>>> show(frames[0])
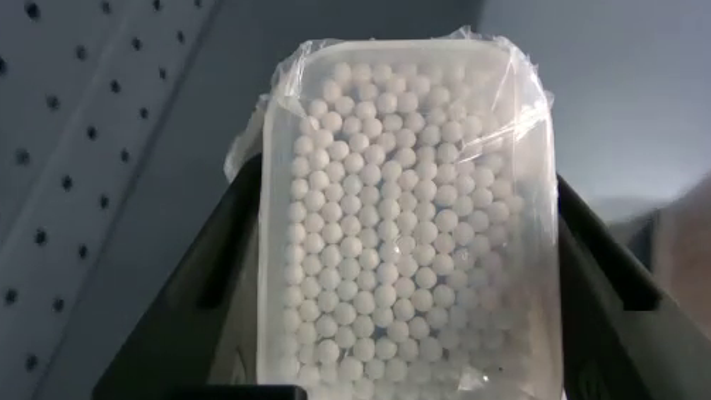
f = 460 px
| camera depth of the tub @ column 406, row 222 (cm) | 10.2 |
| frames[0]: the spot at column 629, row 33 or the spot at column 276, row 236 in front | spot at column 276, row 236 |
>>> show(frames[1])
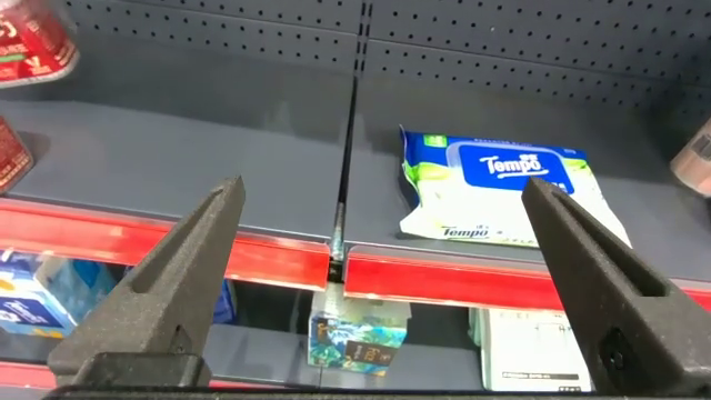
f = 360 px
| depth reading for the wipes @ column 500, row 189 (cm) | 31.6 |
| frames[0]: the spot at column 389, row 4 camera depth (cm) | 26.7 |
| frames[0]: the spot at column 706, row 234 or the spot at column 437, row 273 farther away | spot at column 706, row 234 |
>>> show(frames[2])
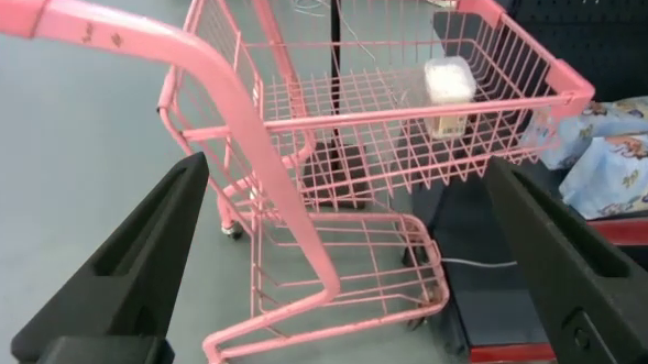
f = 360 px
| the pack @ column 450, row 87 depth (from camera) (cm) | 49.1 |
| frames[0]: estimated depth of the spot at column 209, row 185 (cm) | 24.3 |
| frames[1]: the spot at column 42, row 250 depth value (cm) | 29.9 |
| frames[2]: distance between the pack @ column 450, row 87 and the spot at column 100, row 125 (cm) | 150.8 |
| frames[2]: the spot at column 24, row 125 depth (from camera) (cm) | 150.1 |
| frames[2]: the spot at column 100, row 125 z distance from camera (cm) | 151.4 |
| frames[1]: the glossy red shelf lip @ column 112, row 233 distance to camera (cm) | 29.7 |
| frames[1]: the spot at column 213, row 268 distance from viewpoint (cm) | 9.9 |
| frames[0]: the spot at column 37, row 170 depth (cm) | 19.9 |
